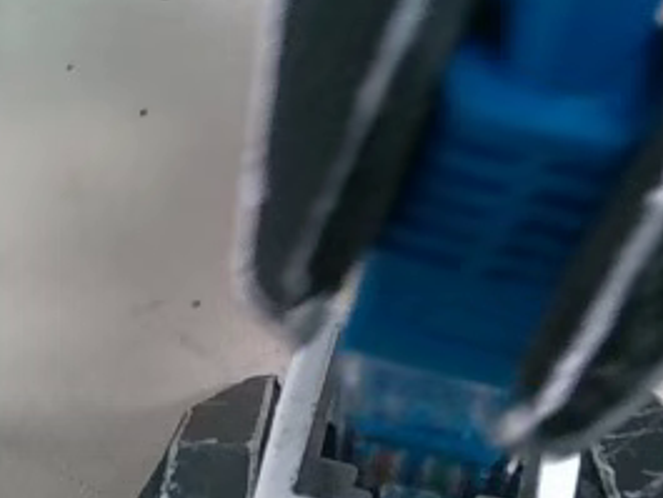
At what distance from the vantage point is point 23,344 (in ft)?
0.343

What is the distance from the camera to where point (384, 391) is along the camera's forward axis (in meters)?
0.062

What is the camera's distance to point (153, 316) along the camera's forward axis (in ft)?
0.353

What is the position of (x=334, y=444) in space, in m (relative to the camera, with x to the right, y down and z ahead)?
(0.000, 0.014, 0.072)

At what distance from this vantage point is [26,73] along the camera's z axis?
129 mm

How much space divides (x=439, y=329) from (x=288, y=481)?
0.018 m

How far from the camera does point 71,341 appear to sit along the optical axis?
0.105 m

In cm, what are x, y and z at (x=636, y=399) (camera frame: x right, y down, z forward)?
(1.6, 0.8, 5.2)

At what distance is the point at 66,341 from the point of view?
0.105 m

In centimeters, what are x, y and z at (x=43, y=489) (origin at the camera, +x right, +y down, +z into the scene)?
(-2.8, 2.4, 9.5)

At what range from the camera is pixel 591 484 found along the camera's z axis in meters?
0.070

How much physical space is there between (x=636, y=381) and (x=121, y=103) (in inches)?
3.53

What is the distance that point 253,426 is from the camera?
78 millimetres

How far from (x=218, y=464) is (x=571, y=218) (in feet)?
0.113

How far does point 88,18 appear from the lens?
13.5 centimetres
